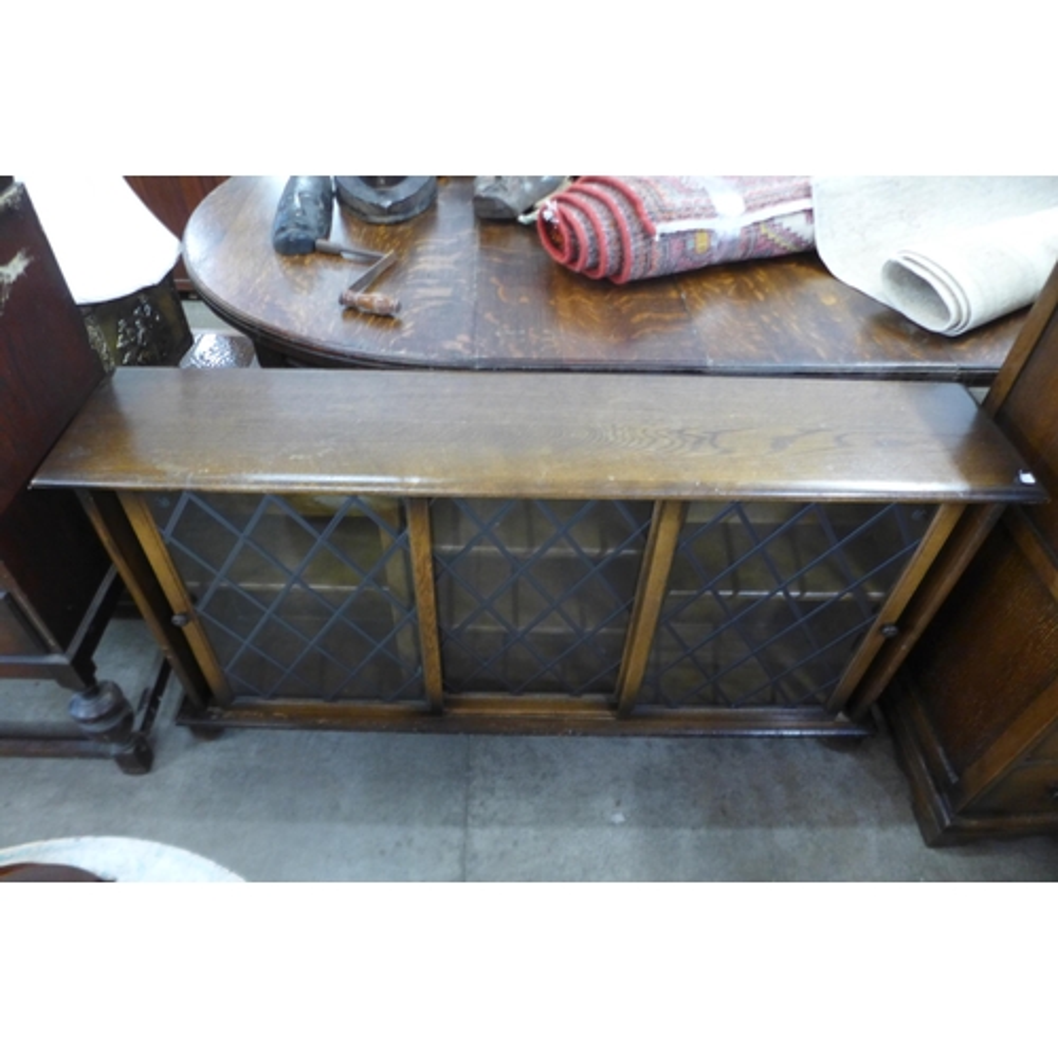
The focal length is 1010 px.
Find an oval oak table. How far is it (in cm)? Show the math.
Location: (546, 303)
Edge pixels: (185, 259), (1004, 354)
Size in pixels = sqrt((1004 - 185)^2 + (354 - 259)^2) = 824 px
Actual size ≈ 133.7 cm
Depth = focal length * actual size / size in pixels = 1010 * 133.7 / 824 = 163.9 cm
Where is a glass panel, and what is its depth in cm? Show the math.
Location: (775, 599)
Edge pixels: (640, 695), (925, 508)
Size in pixels = sqrt((925 - 640)^2 + (695 - 508)^2) = 341 px
Actual size ≈ 51.5 cm
Depth = focal length * actual size / size in pixels = 1010 * 51.5 / 341 = 152.5 cm
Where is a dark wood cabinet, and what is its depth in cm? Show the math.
Location: (527, 546)
Edge pixels: (37, 479), (1035, 496)
Size in pixels = sqrt((1035 - 37)^2 + (496 - 479)^2) = 998 px
Actual size ≈ 142.3 cm
Depth = focal length * actual size / size in pixels = 1010 * 142.3 / 998 = 144.0 cm
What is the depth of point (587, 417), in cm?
137.5
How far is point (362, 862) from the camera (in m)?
1.647
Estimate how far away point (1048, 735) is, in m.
1.425
